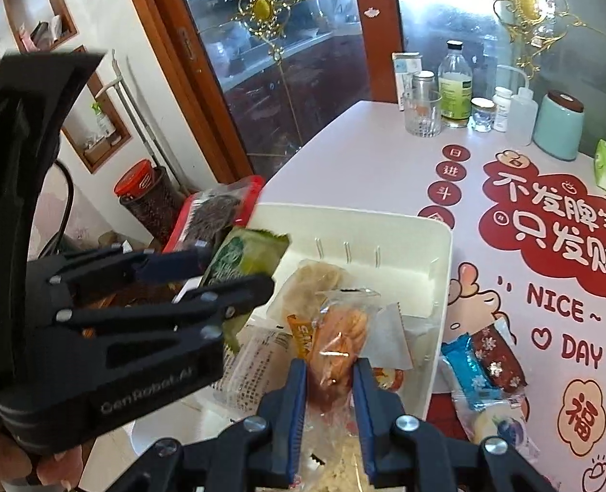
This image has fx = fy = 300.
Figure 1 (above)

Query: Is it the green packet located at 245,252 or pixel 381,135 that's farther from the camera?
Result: pixel 381,135
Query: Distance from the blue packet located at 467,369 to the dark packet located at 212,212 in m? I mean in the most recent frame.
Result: 0.264
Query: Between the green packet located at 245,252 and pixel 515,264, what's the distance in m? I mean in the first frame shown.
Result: 0.346
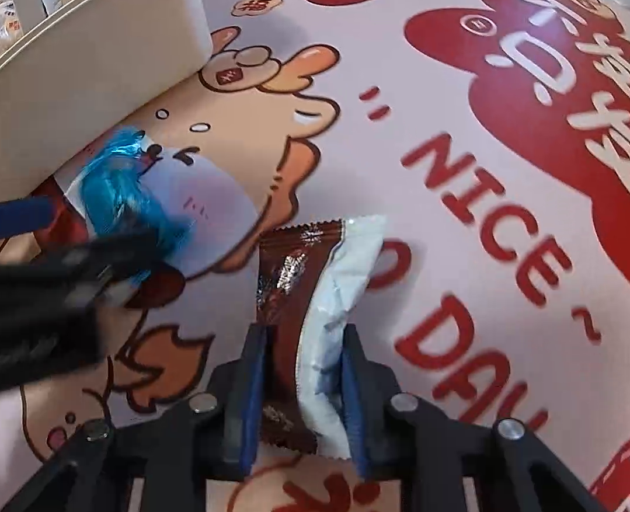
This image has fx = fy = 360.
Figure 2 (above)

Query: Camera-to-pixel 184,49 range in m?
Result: 0.162
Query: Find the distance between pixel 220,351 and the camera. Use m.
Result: 0.135
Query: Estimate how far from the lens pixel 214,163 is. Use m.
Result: 0.167
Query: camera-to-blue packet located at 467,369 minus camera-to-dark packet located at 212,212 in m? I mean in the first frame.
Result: 0.033
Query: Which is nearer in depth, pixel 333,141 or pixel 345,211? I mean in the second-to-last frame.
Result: pixel 345,211
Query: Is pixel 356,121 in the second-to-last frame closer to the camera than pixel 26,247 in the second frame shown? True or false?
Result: False.
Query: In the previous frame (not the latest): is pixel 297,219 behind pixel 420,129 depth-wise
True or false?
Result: False.
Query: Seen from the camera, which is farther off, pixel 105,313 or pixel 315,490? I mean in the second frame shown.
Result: pixel 105,313
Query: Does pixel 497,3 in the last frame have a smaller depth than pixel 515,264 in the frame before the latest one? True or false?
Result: True.
